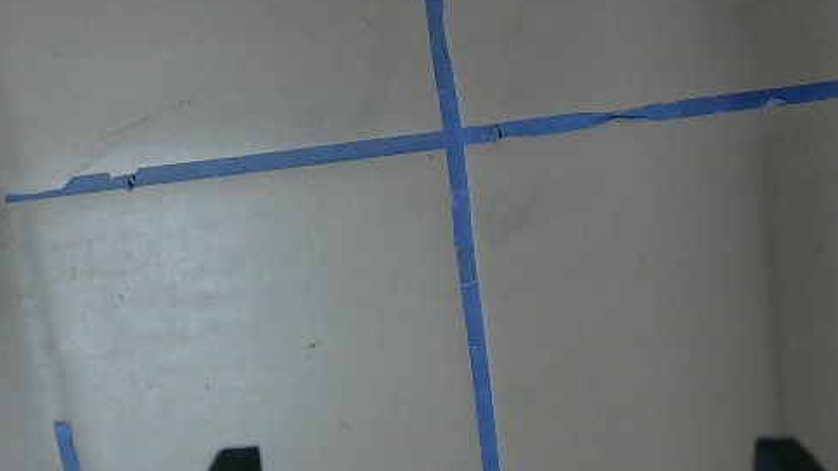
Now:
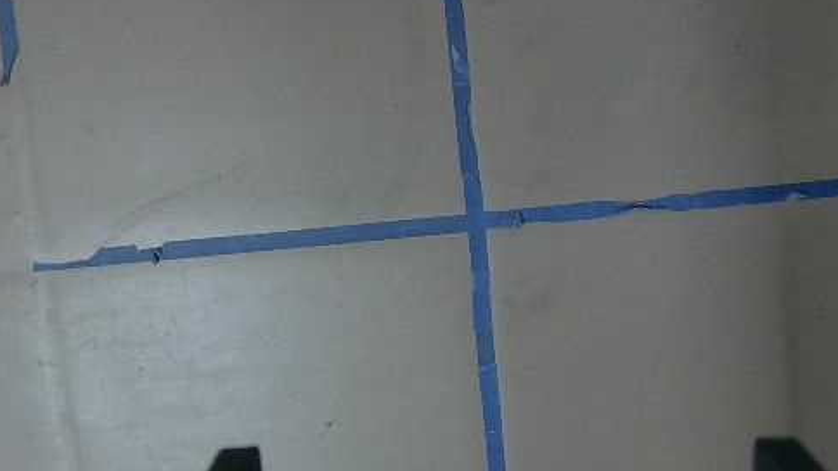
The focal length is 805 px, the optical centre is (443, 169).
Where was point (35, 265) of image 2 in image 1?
[7, 196]
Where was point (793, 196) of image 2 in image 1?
[772, 102]
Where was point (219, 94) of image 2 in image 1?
[185, 14]
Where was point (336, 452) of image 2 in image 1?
[321, 373]
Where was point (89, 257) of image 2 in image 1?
[61, 186]
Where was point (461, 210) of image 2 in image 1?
[438, 126]
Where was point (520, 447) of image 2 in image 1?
[504, 361]
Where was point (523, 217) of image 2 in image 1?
[501, 131]
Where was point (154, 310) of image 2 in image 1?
[131, 238]
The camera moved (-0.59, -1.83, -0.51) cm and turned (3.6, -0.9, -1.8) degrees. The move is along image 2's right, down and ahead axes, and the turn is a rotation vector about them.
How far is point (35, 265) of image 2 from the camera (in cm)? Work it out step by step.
Same point in image 1: (7, 196)
Lens distortion: small
With the camera's turn undone = (7, 196) rotated by (-3.6, 0.9, 1.8) degrees = (20, 233)
Shift in y = 233 − 265 = -32 px
Pixels from centre = 233 − 169 = 64 px
Depth = (focal length × move down − pixels from centre × move ahead) / shift = (805 × (-1.83) − 64 × (-0.51)) / (-32) = (-1473.15 − (-32.64)) / (-32) = -1440.51 / (-32) = 45.0 cm
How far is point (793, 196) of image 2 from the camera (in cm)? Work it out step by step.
Same point in image 1: (772, 102)
Lens distortion: small
With the camera's turn undone = (772, 102) rotated by (-3.6, 0.9, 1.8) degrees = (787, 163)
Shift in y = 163 − 196 = -33 px
Pixels from centre = 163 − 169 = -6 px
Depth = (focal length × move down − pixels from centre × move ahead) / shift = (805 × (-1.83) − (-6) × (-0.51)) / (-33) = (-1473.15 − 3.06) / (-33) = -1476.21 / (-33) = 44.7 cm
